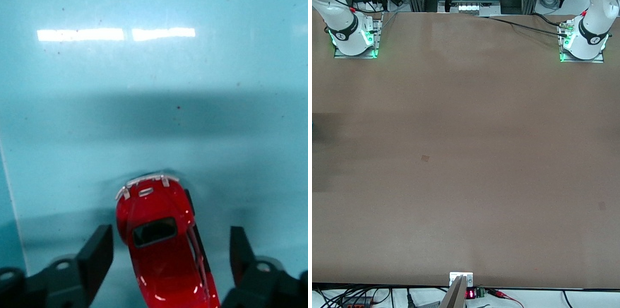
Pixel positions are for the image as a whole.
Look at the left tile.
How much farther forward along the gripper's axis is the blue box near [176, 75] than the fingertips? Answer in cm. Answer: around 0.9 centimetres
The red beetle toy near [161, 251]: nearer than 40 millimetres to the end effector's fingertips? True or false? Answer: true
